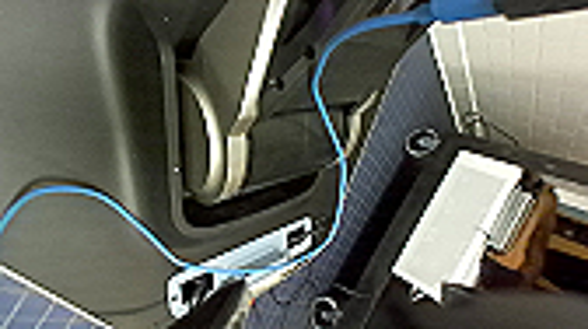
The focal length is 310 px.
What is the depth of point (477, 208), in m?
1.114
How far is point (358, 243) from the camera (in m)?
1.425
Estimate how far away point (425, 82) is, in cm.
134.6
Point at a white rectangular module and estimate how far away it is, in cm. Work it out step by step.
Position in the image: (442, 253)
Opposite edges: (423, 292), (496, 161)
Size in pixels = √((496 − 423)² + (292 − 161)²) = 150 px
Real size ≈ 55.1 cm
Depth = focal length × real size / size in pixels = 310 × 55.1 / 150 = 113.9 cm
